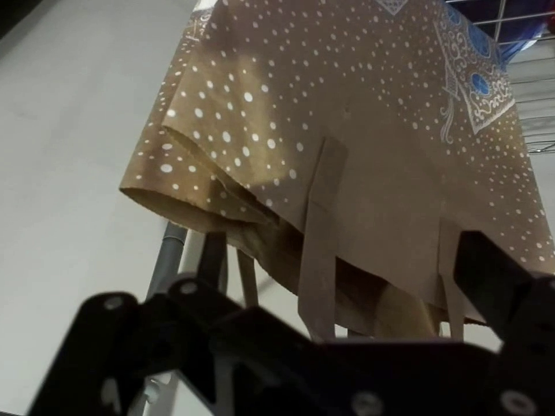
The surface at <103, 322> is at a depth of 9.9 cm.
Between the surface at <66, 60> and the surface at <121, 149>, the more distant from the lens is the surface at <66, 60>.
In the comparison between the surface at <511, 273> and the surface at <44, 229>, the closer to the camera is the surface at <511, 273>.
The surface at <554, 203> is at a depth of 76.6 cm.
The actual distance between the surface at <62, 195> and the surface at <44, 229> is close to 8.1 cm.
